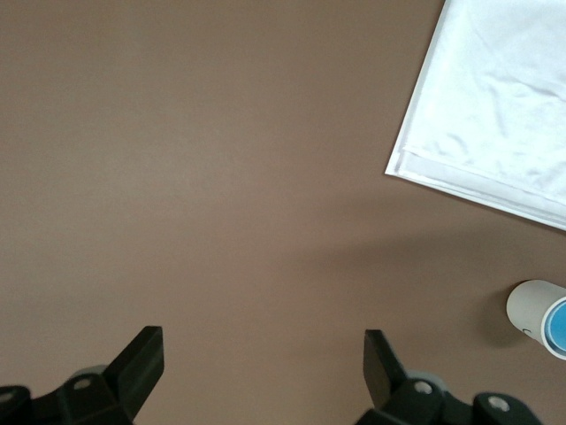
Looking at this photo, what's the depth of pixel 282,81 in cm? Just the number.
51.7
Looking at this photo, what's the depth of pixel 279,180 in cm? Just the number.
53.1
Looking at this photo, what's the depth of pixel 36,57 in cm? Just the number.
51.7
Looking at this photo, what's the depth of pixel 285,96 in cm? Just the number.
51.9
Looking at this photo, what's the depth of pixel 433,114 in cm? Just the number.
51.7
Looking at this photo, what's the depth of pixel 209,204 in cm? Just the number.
53.6
